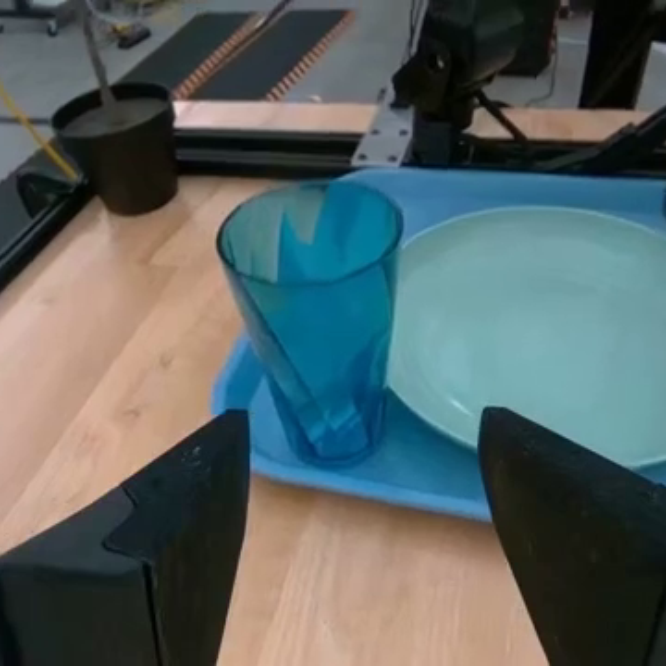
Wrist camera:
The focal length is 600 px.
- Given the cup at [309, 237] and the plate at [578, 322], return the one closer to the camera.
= cup
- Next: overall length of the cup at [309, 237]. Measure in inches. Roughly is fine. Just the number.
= 6
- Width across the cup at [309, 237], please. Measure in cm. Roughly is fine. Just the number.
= 8
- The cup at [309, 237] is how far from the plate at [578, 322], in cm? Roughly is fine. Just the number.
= 22
